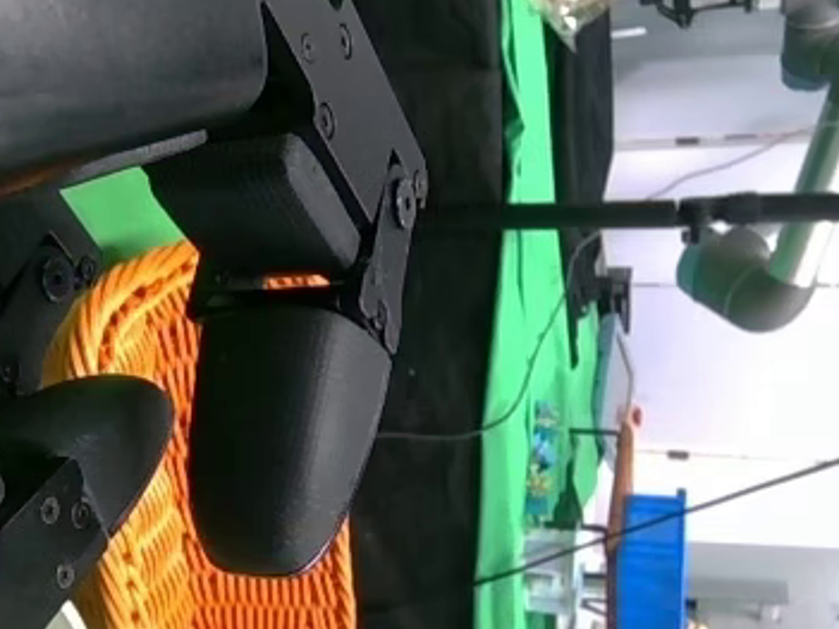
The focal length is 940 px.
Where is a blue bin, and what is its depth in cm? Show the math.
Position in the image: (651, 553)
Edge pixels: (617, 608), (684, 608)
Apparent size = 684 - 617 = 67 px
Actual size ~ 7.4 cm
Distance from the camera = focal length * actual size / apparent size = 940 * 7.4 / 67 = 103.8 cm
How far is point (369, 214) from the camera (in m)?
0.132
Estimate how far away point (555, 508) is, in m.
1.230
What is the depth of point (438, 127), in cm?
86.3
